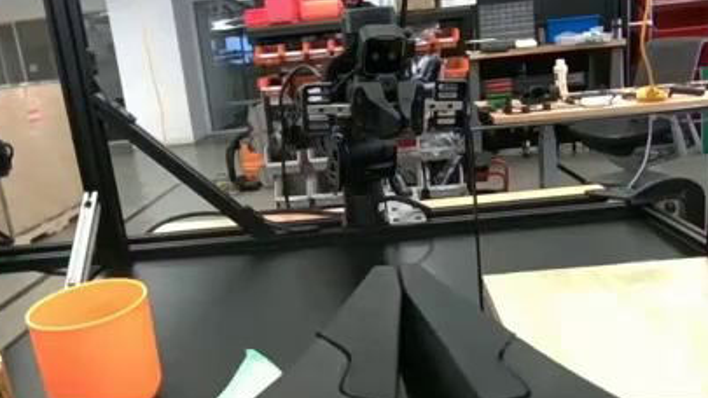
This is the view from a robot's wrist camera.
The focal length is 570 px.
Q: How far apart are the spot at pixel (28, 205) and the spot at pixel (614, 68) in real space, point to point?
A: 392.5 cm
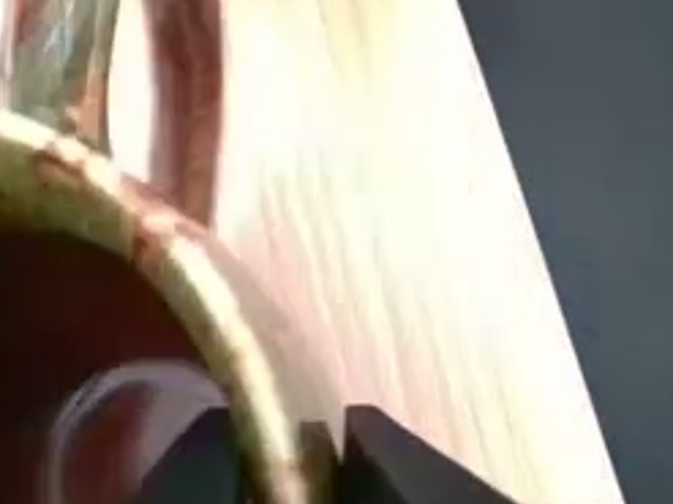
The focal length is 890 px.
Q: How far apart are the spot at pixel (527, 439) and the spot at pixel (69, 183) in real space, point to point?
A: 13.0 cm
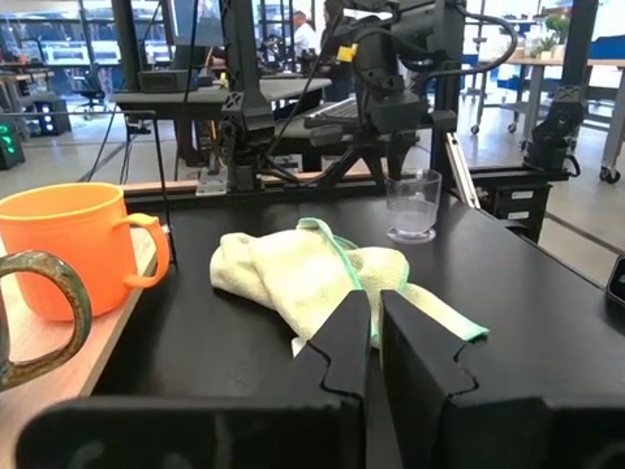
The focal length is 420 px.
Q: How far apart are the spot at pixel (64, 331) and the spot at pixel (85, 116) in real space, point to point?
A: 497.4 cm
